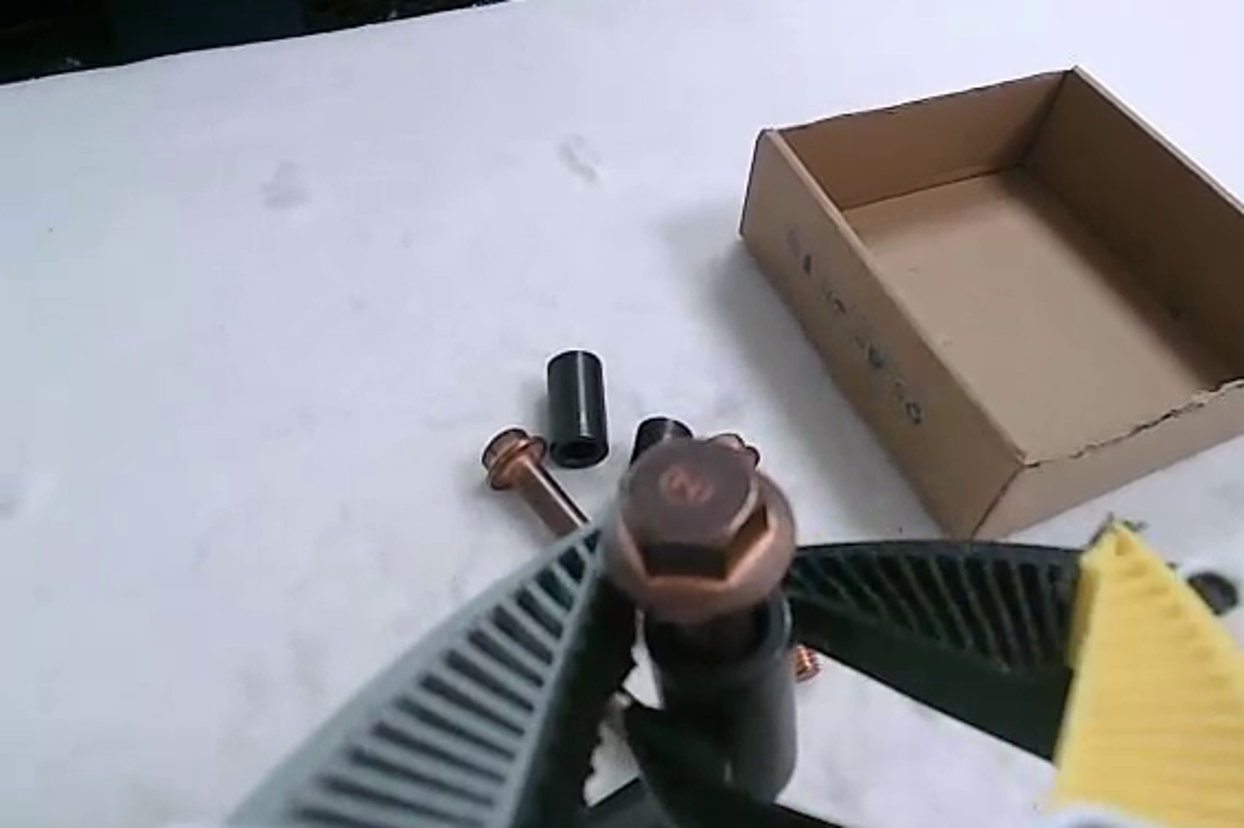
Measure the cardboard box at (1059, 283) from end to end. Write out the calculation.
Physical span ≈ 18.2 cm
Edges: (935, 96), (1178, 461)
Apparent span = √((1178 − 935)² + (461 − 96)²) = 438 px
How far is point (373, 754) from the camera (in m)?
0.09
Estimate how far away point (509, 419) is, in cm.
35.8
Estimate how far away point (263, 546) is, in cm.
31.9
